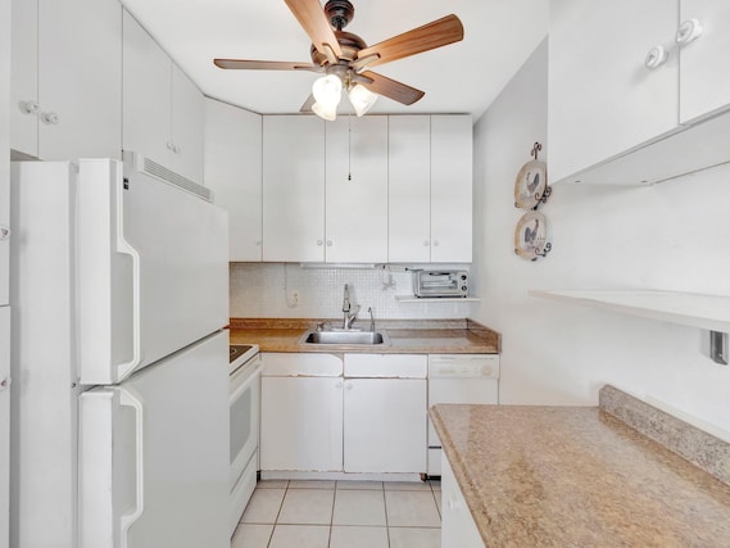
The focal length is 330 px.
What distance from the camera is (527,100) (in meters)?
1.71

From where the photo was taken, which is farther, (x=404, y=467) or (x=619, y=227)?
(x=404, y=467)

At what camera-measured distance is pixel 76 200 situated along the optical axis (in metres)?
0.69

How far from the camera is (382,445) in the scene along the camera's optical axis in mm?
2028

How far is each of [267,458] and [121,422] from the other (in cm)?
154

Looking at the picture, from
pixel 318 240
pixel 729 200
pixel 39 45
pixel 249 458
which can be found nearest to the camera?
pixel 729 200

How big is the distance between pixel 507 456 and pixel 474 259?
5.78 ft

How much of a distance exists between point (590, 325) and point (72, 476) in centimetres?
156

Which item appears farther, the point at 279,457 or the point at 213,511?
the point at 279,457

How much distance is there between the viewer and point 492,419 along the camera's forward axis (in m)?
1.06

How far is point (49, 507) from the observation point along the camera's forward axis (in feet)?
2.23

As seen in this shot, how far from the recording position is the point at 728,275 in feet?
2.59

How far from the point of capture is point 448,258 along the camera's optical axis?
231cm

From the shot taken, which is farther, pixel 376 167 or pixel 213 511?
pixel 376 167

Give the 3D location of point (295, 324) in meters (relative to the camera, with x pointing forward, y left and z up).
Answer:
(2.56, 0.54, -0.38)

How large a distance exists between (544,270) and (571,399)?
1.82 feet

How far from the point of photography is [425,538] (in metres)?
1.68

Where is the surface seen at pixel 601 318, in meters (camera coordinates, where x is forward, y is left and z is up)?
(1.19, -0.83, -0.16)

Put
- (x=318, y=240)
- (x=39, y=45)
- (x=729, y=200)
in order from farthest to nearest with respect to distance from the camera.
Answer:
(x=318, y=240) > (x=39, y=45) > (x=729, y=200)

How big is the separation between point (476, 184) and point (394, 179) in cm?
61

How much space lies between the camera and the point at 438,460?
2046 mm

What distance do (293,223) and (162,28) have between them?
1179mm

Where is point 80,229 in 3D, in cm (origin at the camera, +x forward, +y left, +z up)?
(69, 60, 9)
